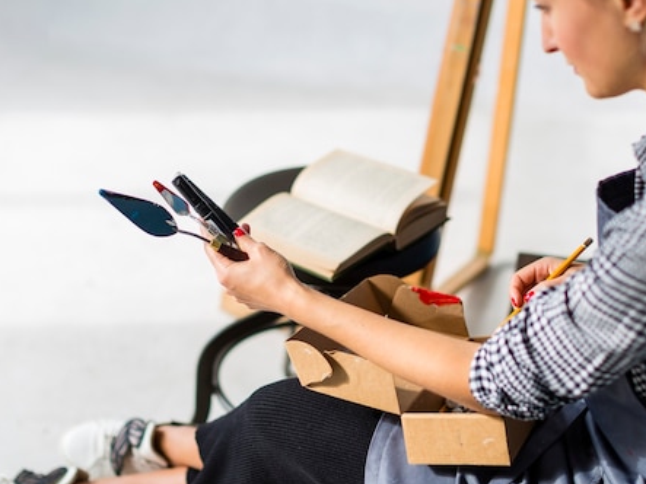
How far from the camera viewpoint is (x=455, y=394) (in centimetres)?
130

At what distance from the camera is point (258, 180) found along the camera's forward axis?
7.09 feet

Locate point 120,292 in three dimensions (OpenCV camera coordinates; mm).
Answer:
(-495, 123, 2804)

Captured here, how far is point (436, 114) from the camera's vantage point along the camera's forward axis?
7.53 ft

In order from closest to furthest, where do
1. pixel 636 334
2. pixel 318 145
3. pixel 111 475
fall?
pixel 636 334
pixel 111 475
pixel 318 145

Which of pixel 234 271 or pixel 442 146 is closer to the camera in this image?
pixel 234 271

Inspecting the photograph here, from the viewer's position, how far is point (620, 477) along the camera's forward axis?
4.26 feet

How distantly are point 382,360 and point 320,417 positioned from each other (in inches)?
8.9

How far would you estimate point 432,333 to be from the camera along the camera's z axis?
4.42 ft

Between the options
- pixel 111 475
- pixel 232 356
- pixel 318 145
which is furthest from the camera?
pixel 318 145

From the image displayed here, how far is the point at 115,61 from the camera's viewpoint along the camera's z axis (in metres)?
3.93

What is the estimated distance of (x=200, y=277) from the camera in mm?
2896

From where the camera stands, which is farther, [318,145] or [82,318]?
[318,145]

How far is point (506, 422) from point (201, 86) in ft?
8.84

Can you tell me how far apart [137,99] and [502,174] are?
1.39m

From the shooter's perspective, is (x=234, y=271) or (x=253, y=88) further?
(x=253, y=88)

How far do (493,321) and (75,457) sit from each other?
1.10 metres

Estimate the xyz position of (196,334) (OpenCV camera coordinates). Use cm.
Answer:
(-30, 22, 269)

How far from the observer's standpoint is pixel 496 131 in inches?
109

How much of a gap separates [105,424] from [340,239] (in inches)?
23.2

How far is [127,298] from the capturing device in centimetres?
279

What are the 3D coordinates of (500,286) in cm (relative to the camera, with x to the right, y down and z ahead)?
(46, 12, 292)

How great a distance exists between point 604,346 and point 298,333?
0.45 m
